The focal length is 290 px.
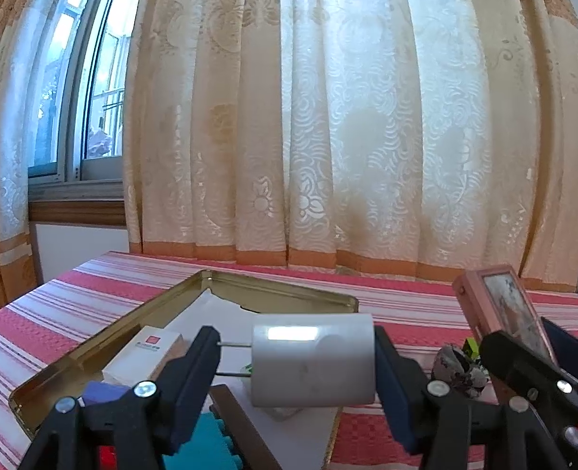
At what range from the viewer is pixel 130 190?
1.718 feet

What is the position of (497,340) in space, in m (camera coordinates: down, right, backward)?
(0.043, 0.090, -0.095)

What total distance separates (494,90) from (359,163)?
0.335m

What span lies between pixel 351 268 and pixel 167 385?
0.490m

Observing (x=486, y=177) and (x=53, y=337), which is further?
(x=486, y=177)

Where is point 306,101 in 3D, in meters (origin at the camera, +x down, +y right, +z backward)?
(-0.216, 0.027, -0.434)

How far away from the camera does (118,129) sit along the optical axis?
0.701m

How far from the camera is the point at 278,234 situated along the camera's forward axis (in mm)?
522

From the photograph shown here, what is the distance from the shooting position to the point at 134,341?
0.219 metres

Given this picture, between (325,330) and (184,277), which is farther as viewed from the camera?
(184,277)

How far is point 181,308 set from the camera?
0.314 m

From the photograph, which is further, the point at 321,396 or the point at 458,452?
the point at 321,396

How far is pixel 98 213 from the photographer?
0.602m

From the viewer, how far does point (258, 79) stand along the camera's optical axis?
17.49 inches

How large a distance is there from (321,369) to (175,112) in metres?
0.509

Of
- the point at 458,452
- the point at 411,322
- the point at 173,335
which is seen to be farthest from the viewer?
the point at 411,322

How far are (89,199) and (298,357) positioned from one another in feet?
2.390

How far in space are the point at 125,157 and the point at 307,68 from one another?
0.379 m

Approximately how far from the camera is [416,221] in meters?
0.489

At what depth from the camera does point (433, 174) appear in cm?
47.6

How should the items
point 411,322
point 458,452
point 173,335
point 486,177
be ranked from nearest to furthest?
point 458,452
point 173,335
point 411,322
point 486,177

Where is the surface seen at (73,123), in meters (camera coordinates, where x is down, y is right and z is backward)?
(-0.339, -0.622, -0.632)

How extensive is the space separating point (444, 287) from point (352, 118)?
35.5 centimetres
